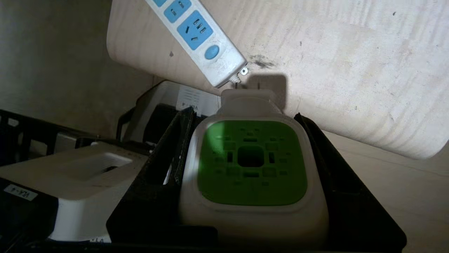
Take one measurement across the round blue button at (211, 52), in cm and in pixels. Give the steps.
Actual span ~ 2.3 cm
Opposite edges: (205, 58), (218, 46)
Span in pixels = sqrt((218 - 205)**2 + (58 - 46)**2) = 18 px
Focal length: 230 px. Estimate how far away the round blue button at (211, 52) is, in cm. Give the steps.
Distance = focal length * actual span / span in pixels = 230 * 2.3 / 18 = 29.4 cm
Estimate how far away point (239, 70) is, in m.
0.303
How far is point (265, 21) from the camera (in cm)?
29.3
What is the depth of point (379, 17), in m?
0.261
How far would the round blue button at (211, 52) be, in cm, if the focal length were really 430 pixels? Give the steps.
Distance = focal length * actual span / span in pixels = 430 * 2.3 / 18 = 54.9 cm
